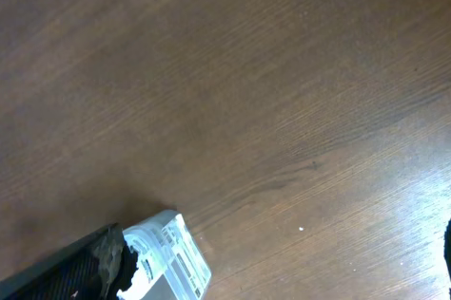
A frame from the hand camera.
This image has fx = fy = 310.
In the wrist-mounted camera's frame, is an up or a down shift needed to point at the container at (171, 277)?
Down
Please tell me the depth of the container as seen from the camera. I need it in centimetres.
31.2cm
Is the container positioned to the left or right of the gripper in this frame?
Left
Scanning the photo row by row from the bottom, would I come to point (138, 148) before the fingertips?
No
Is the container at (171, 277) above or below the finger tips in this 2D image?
Below
